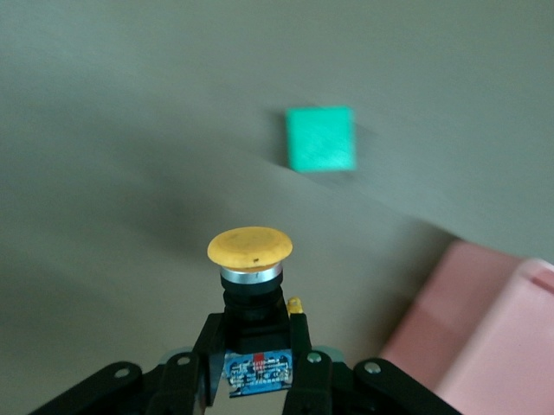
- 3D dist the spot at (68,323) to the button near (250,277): 294 mm.
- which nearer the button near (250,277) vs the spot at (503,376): The button near (250,277).
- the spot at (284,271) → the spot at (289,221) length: 50 mm.
